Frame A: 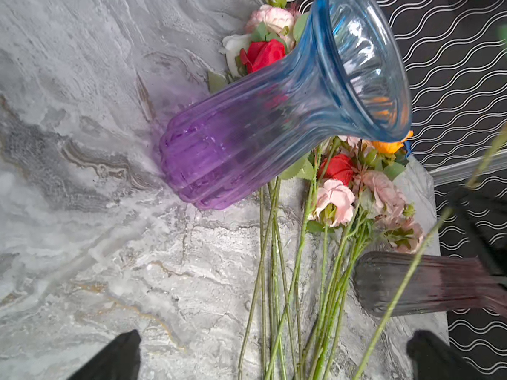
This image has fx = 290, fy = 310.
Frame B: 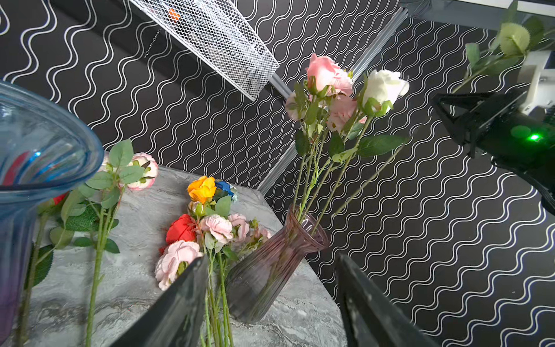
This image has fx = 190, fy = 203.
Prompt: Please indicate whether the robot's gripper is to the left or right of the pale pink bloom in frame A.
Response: left

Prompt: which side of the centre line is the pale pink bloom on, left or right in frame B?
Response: left

